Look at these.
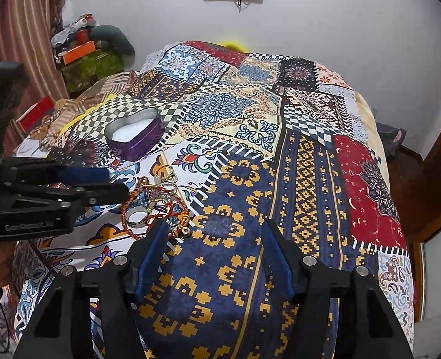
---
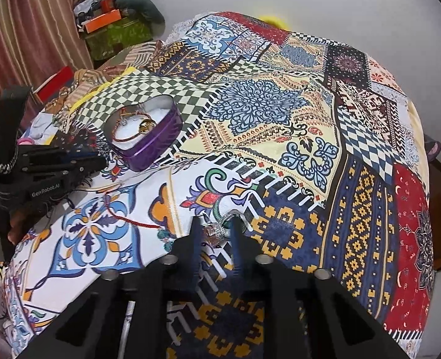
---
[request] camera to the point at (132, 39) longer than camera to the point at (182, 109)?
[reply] yes
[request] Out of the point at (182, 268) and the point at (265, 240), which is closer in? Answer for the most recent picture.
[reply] Of the point at (182, 268) and the point at (265, 240), the camera is closer to the point at (182, 268).
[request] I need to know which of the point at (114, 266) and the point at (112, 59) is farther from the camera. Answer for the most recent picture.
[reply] When the point at (114, 266) and the point at (112, 59) are compared by camera distance, the farther is the point at (112, 59).
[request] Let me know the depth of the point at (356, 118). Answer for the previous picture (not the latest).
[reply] The z-distance from the camera to the point at (356, 118) is 412 millimetres.
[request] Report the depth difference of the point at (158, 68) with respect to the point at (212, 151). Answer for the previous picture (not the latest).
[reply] How much farther the point at (158, 68) is than the point at (212, 151) from the camera: 263 millimetres.
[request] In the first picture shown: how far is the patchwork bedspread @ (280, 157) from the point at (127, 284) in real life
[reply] Measured point to point, the point at (127, 284) and the patchwork bedspread @ (280, 157) are 217 millimetres apart.
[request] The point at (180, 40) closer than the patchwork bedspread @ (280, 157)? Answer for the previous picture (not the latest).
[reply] no
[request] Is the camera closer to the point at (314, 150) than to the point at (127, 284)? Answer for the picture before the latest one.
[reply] no
